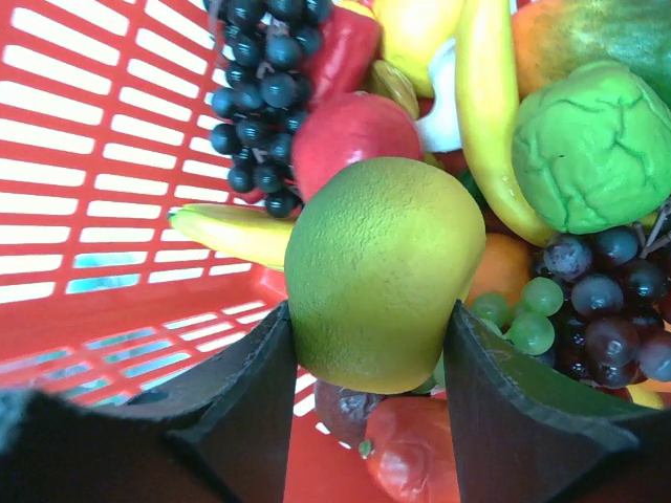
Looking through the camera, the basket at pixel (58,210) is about 0.237 m away.
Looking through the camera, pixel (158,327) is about 0.297 m away.
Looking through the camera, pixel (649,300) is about 0.176 m away.
